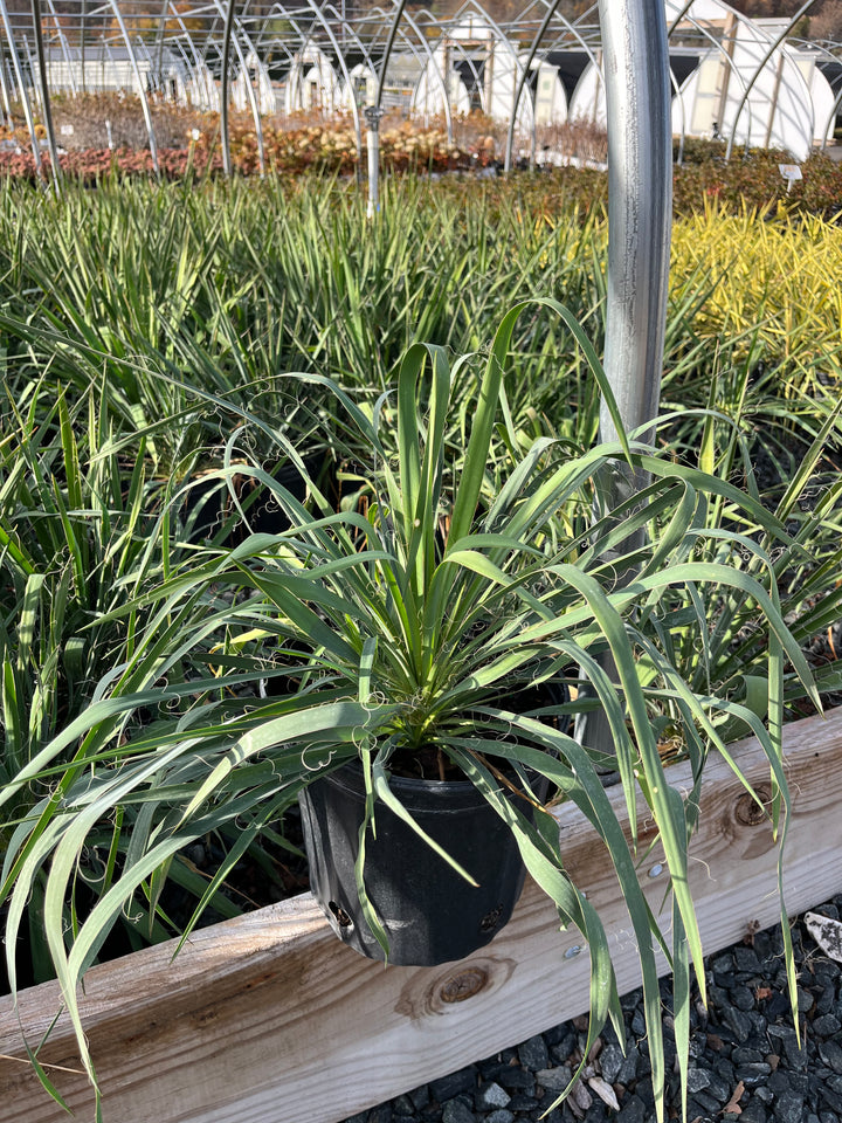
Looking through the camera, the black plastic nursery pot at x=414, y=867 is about 112.1 centimetres away.
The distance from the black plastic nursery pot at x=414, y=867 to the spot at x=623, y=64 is 76.2 centimetres.
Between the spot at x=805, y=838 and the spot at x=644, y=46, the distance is 78.9 centimetres.
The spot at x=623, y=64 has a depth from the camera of 112.4 centimetres.
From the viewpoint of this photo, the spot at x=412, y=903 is 112.8 centimetres away.
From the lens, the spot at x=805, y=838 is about 124.9 centimetres away.
